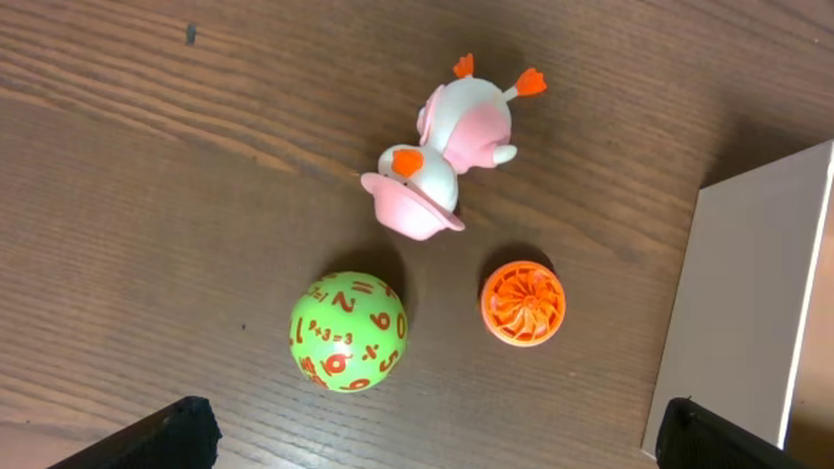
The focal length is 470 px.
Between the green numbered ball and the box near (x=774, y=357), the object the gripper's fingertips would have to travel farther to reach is the box.
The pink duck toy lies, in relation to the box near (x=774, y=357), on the left side of it in the image.
